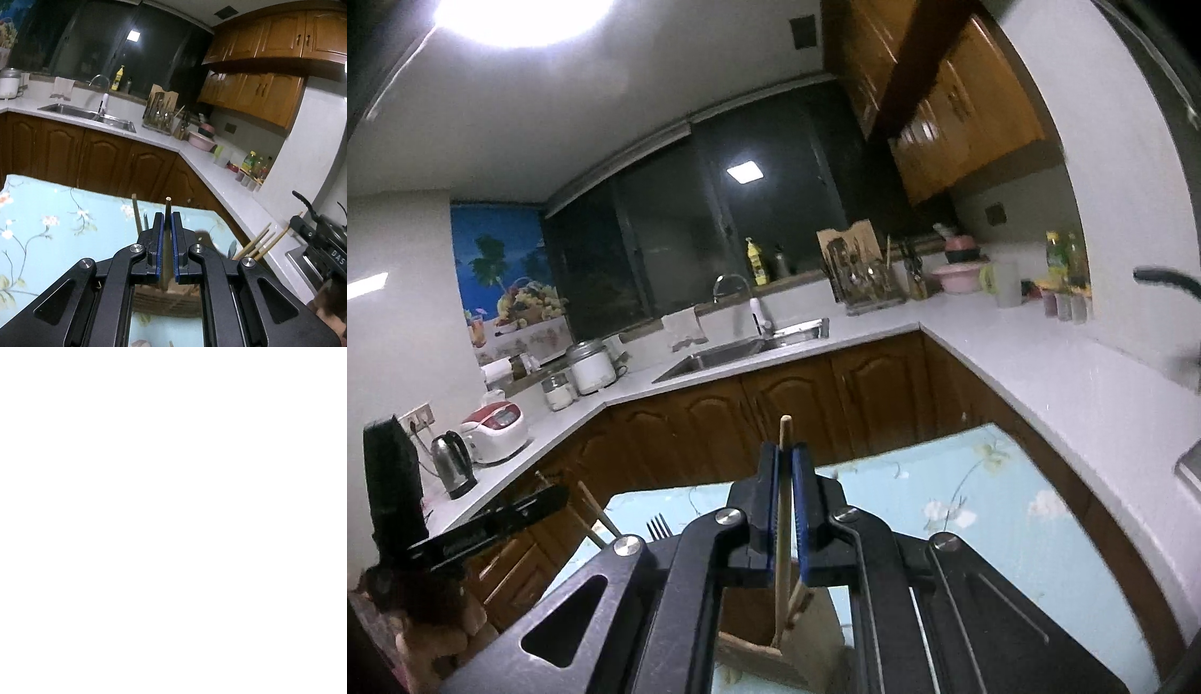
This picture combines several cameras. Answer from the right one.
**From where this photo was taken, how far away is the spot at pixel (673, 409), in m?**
1.36 m

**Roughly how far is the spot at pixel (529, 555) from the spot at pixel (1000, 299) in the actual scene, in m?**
1.86 m

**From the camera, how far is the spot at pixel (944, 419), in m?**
1.04 m

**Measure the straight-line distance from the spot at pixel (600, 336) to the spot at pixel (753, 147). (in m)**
1.63 m

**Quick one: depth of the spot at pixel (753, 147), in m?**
1.64 m

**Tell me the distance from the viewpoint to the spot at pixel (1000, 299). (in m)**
0.91 m

